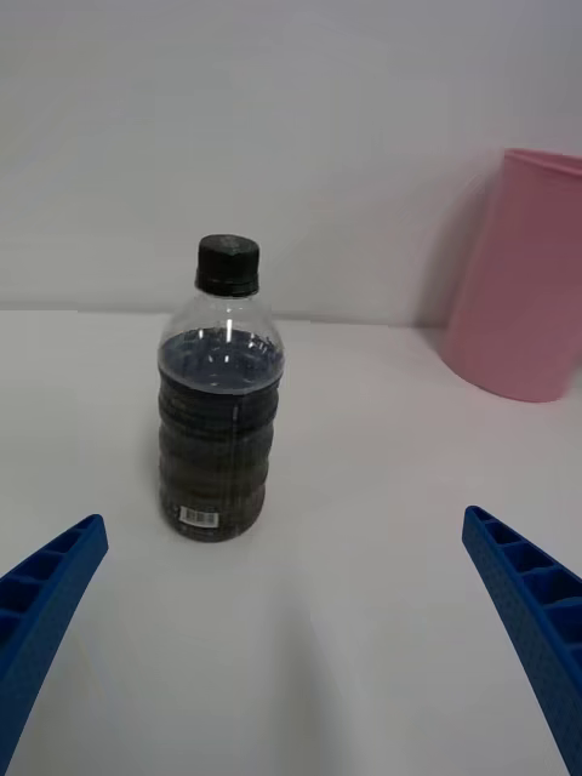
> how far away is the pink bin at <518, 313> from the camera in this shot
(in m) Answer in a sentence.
In camera coordinates, the pink bin at <518, 313> has a depth of 0.46 meters.
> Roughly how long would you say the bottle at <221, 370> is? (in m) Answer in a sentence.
A ruler laid along the bottle at <221, 370> would read about 0.18 meters.
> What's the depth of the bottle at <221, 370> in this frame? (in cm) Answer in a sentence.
From where the picture was taken, the bottle at <221, 370> is about 24 centimeters away.
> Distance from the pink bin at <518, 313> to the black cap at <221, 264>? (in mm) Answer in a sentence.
The distance separating the black cap at <221, 264> and the pink bin at <518, 313> is roughly 347 millimeters.
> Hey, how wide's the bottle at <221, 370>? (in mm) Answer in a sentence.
The real width of the bottle at <221, 370> is roughly 63 millimeters.
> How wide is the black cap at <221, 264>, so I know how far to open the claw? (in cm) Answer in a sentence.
The span of the black cap at <221, 264> from edge to edge is 3 centimeters.
